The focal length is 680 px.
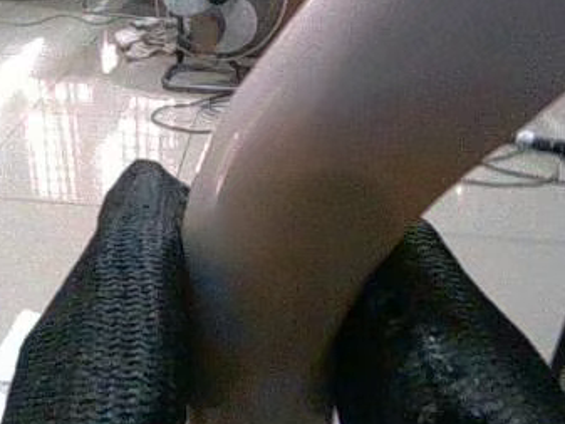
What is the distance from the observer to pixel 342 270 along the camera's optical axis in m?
0.068

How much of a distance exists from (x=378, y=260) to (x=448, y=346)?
0.036 feet

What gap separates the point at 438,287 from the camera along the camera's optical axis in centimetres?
7.0

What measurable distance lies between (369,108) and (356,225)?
1.1 cm

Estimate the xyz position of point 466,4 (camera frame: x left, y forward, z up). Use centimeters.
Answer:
(-1.6, 6.2, 1.9)

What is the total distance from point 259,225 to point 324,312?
0.012 m

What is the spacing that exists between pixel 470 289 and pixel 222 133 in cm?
3.1

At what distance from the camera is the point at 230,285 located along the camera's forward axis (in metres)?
0.073

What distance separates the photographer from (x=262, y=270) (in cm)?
7.0

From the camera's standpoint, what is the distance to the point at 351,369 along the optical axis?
0.232 feet

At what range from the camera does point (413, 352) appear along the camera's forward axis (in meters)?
0.062

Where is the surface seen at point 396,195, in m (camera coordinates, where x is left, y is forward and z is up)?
(-0.011, 0.067, 0.002)

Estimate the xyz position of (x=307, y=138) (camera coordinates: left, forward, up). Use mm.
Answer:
(-2, 65, 7)

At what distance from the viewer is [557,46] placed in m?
0.065

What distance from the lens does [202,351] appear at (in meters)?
0.080

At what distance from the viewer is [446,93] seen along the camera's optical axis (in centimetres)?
6.4
